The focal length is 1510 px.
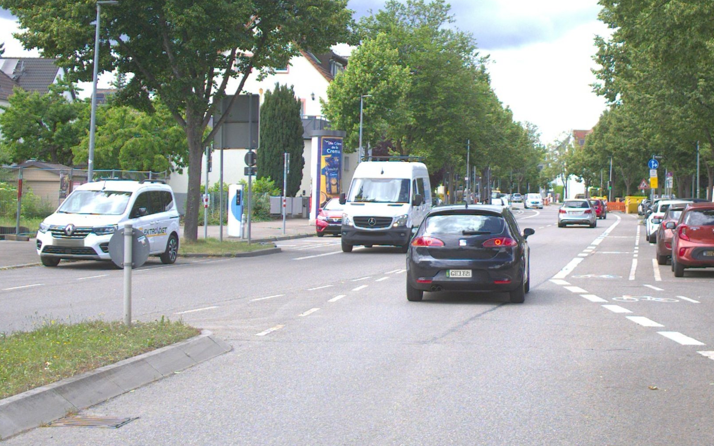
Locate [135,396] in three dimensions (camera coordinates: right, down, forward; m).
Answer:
(-1.67, 1.30, 11.42)

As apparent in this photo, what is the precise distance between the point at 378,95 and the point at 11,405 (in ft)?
210

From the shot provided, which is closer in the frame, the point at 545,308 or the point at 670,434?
the point at 670,434

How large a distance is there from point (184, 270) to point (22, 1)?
499 inches

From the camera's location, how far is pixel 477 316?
19292 mm

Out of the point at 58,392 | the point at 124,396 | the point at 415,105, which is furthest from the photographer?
the point at 415,105

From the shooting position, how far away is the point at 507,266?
21105mm

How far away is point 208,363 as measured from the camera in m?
13.6

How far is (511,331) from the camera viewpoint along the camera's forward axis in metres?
17.2

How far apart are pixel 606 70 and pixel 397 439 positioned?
44.3 metres

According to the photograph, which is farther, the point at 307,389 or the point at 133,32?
the point at 133,32

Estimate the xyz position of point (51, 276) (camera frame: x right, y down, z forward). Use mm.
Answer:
(-5643, 984, 28066)

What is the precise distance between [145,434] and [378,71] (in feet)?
212

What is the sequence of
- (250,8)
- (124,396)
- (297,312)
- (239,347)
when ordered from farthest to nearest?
(250,8) → (297,312) → (239,347) → (124,396)

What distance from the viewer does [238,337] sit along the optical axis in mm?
15956

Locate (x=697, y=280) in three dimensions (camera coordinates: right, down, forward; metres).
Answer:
(6.36, 1.07, 28.21)

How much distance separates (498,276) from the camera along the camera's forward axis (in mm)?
21050

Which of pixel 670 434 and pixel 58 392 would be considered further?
pixel 58 392

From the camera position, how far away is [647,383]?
1239 cm

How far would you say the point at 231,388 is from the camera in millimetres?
11906

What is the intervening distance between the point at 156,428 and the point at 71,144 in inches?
2768

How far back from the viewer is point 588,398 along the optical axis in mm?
11466

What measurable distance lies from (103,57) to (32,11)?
7.79 feet
